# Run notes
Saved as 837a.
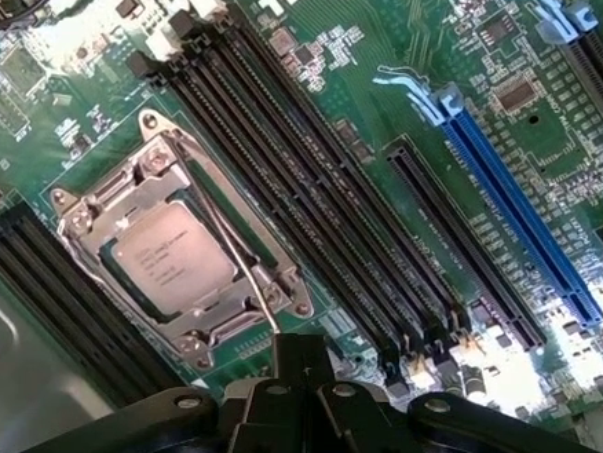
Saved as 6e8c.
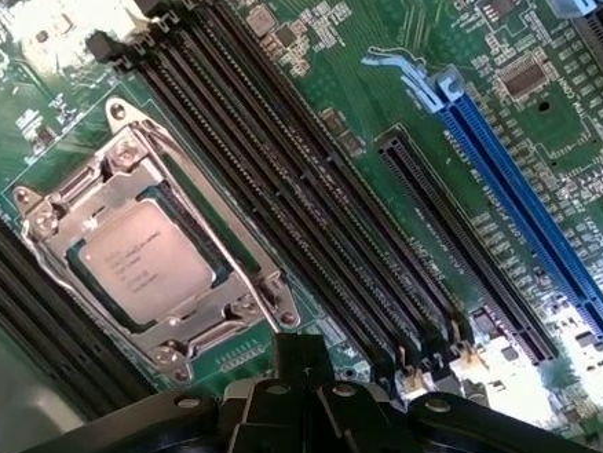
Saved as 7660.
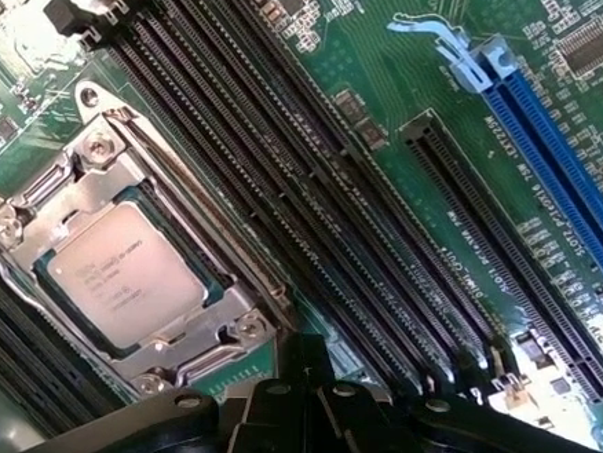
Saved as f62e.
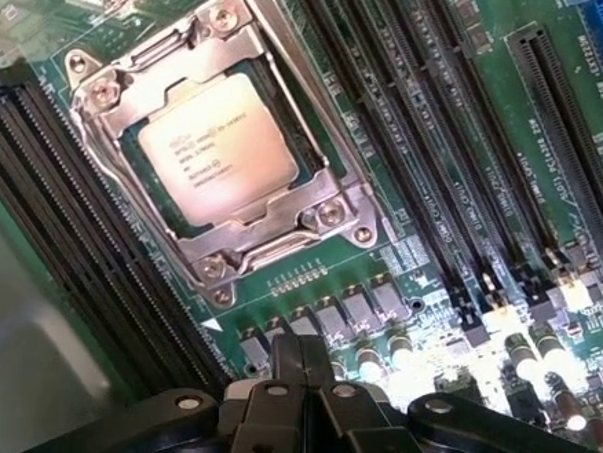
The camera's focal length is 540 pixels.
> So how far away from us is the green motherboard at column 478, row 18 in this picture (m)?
Its depth is about 0.158 m.
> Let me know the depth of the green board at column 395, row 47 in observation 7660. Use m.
0.131 m, roughly.
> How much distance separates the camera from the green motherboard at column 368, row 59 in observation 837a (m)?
Somewhere near 0.177 m.
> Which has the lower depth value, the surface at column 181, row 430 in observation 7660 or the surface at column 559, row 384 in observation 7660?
That's the surface at column 181, row 430 in observation 7660.
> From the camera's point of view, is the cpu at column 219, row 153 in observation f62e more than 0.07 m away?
yep
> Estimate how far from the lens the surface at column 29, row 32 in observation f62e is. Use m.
Around 0.169 m.
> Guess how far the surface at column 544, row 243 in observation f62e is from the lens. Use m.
0.177 m.
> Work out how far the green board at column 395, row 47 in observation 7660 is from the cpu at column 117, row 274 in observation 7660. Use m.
Estimated: 0.102 m.
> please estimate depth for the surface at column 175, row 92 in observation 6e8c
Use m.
Its depth is about 0.170 m.
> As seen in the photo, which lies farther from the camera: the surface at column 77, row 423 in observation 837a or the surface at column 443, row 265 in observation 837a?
The surface at column 77, row 423 in observation 837a, I'd say.
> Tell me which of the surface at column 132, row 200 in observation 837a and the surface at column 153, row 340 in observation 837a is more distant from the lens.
The surface at column 153, row 340 in observation 837a is more distant.
